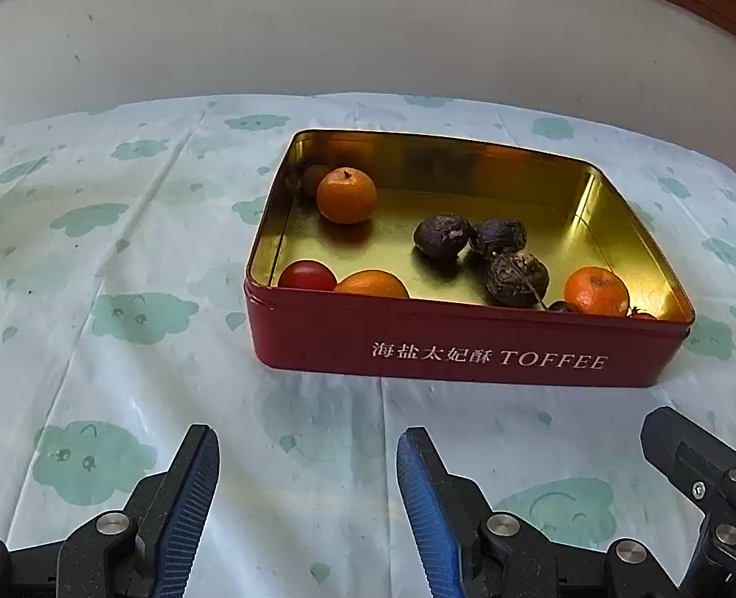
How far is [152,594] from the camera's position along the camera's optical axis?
56 mm

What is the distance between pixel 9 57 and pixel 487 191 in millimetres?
783

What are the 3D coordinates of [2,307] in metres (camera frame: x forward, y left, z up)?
(0.230, 0.241, -0.003)

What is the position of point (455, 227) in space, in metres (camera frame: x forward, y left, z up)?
(0.277, -0.055, 0.044)

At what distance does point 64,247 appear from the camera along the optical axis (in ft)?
0.913

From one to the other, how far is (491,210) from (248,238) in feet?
0.604

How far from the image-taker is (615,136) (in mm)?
508

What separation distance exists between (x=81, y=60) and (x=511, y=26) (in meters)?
0.659

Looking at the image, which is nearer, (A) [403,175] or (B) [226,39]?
(A) [403,175]

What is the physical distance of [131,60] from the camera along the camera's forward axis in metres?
0.558

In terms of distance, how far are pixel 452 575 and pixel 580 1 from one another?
736 mm

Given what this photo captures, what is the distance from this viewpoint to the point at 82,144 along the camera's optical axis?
16.34 inches

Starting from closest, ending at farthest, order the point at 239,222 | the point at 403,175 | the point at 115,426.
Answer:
the point at 115,426, the point at 239,222, the point at 403,175

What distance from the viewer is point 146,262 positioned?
270mm

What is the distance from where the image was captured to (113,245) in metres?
0.281

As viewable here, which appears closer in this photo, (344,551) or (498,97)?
(344,551)

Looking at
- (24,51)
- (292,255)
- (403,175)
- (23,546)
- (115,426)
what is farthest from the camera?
(24,51)

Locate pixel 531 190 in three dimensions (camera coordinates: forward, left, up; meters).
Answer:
(0.341, -0.132, 0.087)

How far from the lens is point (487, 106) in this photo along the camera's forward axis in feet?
1.672

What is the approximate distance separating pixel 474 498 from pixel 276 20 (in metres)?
0.647

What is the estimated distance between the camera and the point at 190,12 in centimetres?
52.2

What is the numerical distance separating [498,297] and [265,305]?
0.138 m

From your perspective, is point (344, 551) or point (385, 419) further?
point (385, 419)
